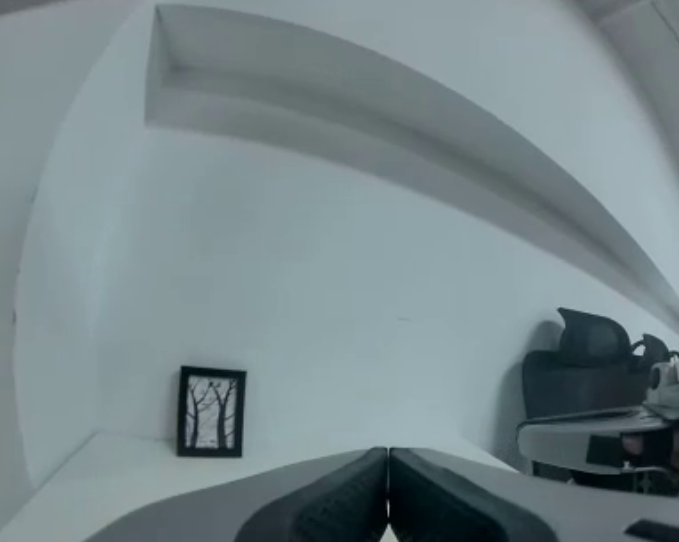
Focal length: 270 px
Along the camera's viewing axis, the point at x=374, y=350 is 51.4 centimeters out.
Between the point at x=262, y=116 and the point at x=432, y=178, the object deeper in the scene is the point at x=432, y=178.
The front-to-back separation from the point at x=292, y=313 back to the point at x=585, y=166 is 7.7 centimeters.
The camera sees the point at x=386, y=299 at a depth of 53.3 centimeters.
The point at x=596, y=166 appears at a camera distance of 58.5 centimeters.
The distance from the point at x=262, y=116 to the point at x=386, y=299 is 43.9 centimeters.
